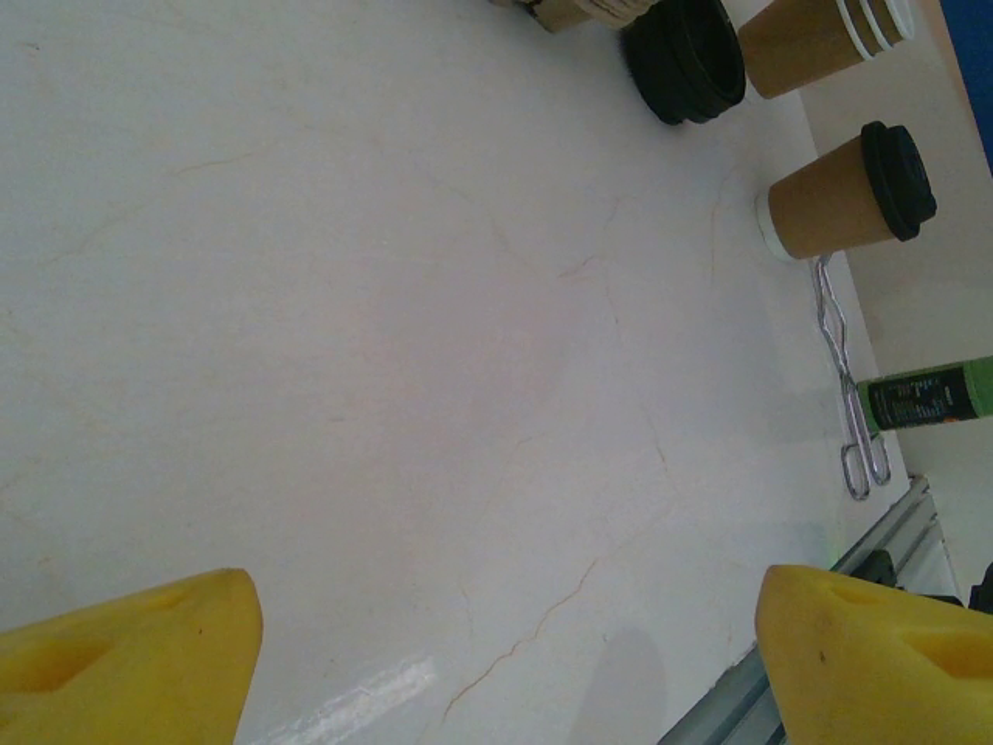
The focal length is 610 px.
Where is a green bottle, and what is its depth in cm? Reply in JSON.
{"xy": [931, 396], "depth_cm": 51.1}
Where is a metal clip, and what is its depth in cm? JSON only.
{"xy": [846, 388], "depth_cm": 53.5}
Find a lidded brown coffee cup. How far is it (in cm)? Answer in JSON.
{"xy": [846, 194], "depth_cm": 42.9}
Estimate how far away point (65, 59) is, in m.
0.166
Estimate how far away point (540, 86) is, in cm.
31.9
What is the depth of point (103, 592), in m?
0.146
